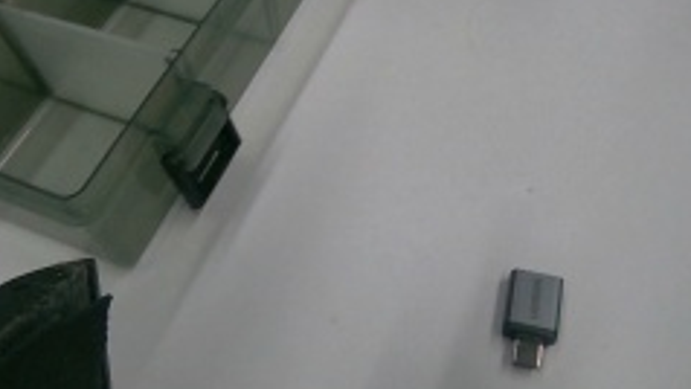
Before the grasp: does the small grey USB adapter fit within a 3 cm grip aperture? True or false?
true

